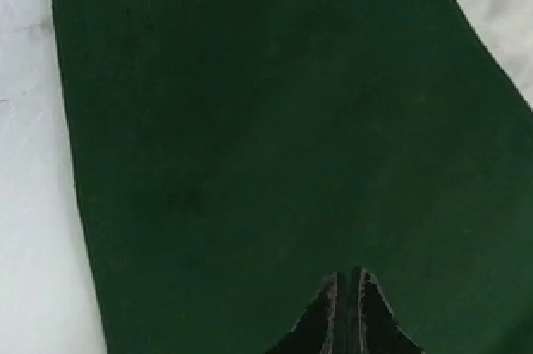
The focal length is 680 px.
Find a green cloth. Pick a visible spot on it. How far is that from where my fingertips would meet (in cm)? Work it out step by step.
Where the fingertips would meet: pixel (346, 291), depth ~ 14.9 cm
Green cloth: pixel (293, 110), depth ~ 20.3 cm
Ahead = object depth - fingertip depth = 20.3 - 14.9 = 5.4 cm
Right of the fingertips ~ -1.7 cm
Down from the fingertips ~ -4.8 cm
Distance = sqrt(ahead**2 + right**2 + down**2) = sqrt(5.4**2 + (-1.7)**2 + (-4.8)**2) = 7.4 cm
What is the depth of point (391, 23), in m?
0.20
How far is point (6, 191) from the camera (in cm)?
18.4
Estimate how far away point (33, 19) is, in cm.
17.3
